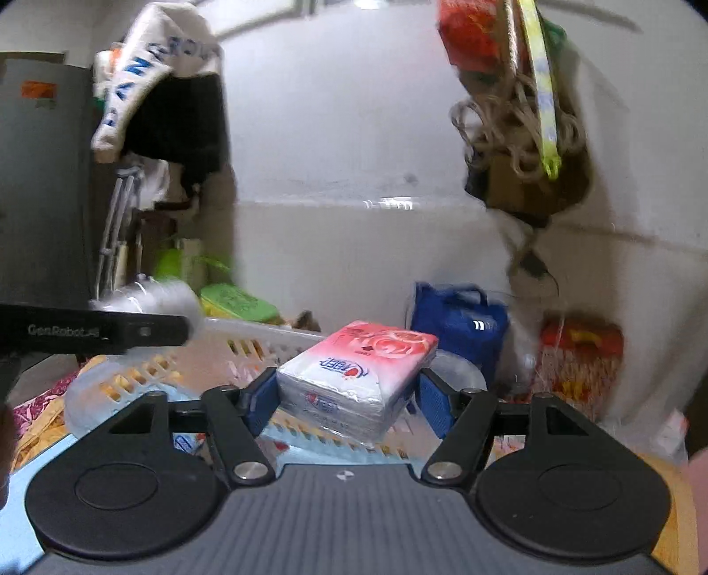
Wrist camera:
i need the depth for pixel column 463, row 349
Answer:
around 75.1 centimeters
How much more distant than pixel column 381, row 407 is pixel column 288, row 76?
Answer:
around 79.8 centimeters
Looking at this photo, what's the depth of pixel column 287, row 525?
Answer:
around 4.2 centimeters
In terms of distance to the camera, which is greater: pixel column 515, row 253 or pixel column 379, row 256?
Answer:
pixel column 379, row 256
How far away from the viewer does pixel column 490, row 216 sit?
Answer:
around 79.9 centimeters
Give an estimate of the distance between pixel column 288, row 76 and pixel column 379, row 256.
Answer:
around 67.8 centimeters
Next, the distance between pixel column 463, row 349 and pixel column 490, row 216.
Answer:
around 35.3 centimeters
